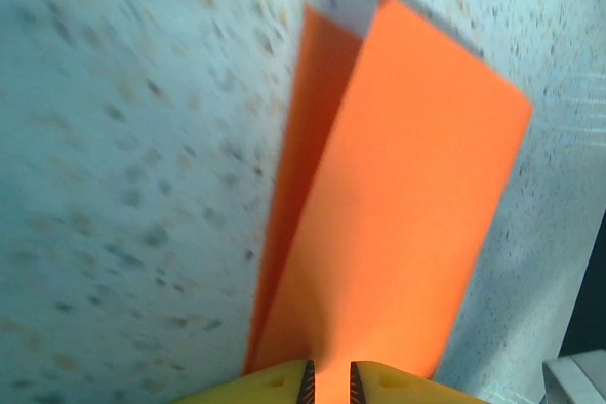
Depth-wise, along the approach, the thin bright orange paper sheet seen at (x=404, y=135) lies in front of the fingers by 3 centimetres.
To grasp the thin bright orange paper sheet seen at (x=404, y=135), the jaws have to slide right.
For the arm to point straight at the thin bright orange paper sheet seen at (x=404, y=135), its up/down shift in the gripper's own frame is 5 centimetres up.
